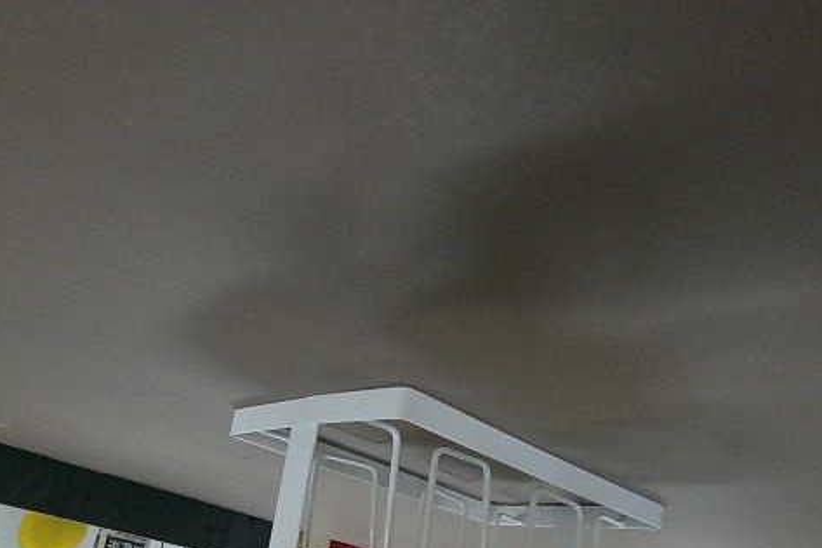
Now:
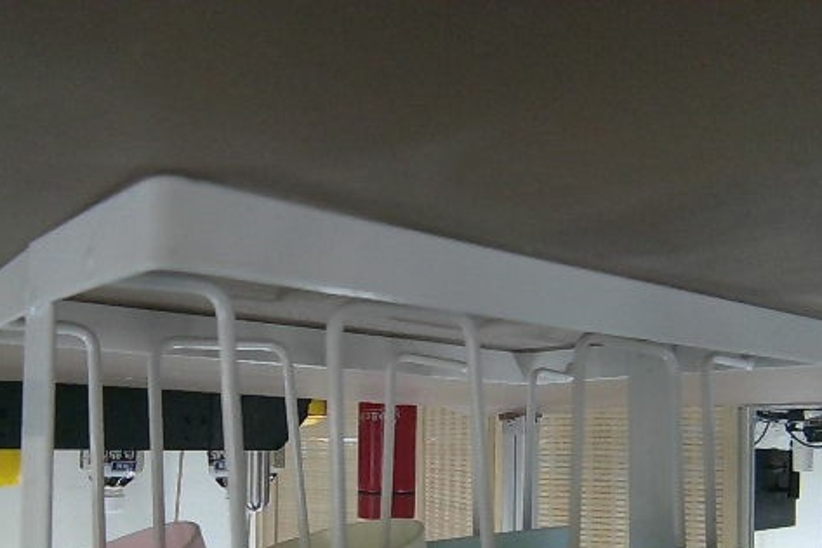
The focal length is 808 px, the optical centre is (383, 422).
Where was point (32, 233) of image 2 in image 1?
[317, 393]
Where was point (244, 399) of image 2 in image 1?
[254, 521]
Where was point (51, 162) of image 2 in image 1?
[371, 376]
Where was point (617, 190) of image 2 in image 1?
[566, 421]
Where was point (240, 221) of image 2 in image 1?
[427, 407]
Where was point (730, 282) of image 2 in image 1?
[610, 470]
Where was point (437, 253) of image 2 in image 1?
[489, 432]
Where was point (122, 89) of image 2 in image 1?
[425, 365]
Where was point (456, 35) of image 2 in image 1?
[531, 374]
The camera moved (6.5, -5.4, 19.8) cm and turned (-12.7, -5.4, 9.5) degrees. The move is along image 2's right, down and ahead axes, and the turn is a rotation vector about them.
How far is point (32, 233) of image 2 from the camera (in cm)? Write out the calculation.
In image 1: (317, 393)
Lens distortion: small
Corrected for the turn = (317, 393) rotated by (12.7, 5.4, -9.5) degrees = (373, 216)
Shift in x = 373 - 32 = 341 px
Pixels from centre = 373 - 383 = -10 px
Depth = (focal length * move right - pixels from centre * move ahead) / shift = (808 * 6.5 - (-10) * 19.8) / 341 = (5252 - (-198)) / 341 = 5450 / 341 = 16.0 cm
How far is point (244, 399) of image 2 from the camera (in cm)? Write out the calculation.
In image 1: (254, 521)
Lens distortion: small
Corrected for the turn = (254, 521) rotated by (12.7, 5.4, -9.5) degrees = (335, 355)
Shift in x = 335 - 244 = 91 px
Pixels from centre = 335 - 383 = -48 px
Depth = (focal length * move right - pixels from centre * move ahead) / shift = (808 * 6.5 - (-48) * 19.8) / 91 = (5252 - (-950.4)) / 91 = 6202.4 / 91 = 68.2 cm
